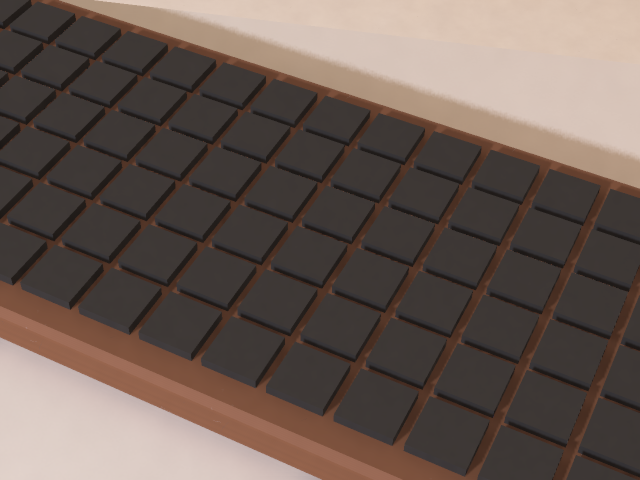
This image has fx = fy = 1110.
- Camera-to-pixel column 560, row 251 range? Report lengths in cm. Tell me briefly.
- Pixel column 560, row 251 sits about 31.5 cm away.
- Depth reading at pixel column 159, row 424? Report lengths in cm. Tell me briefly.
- About 29.2 cm.
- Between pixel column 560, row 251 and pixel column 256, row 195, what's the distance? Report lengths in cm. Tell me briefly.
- Best guess: 8.9 cm.
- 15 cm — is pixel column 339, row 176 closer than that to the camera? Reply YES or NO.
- NO
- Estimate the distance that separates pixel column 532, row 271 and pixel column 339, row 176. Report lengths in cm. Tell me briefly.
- Straight line: 6.5 cm.
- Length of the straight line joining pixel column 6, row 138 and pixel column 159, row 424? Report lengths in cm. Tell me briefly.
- The distance is about 11.1 cm.
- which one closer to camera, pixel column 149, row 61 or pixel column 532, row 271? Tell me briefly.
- pixel column 532, row 271
